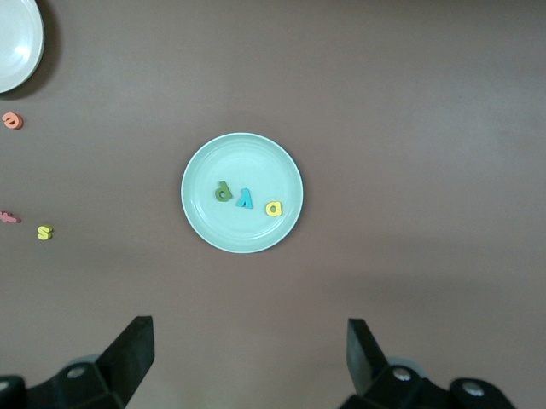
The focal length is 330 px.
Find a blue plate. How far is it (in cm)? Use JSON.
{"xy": [247, 161], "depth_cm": 54.6}
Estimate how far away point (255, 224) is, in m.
0.56
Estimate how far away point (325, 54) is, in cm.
51.9
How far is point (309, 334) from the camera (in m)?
0.60
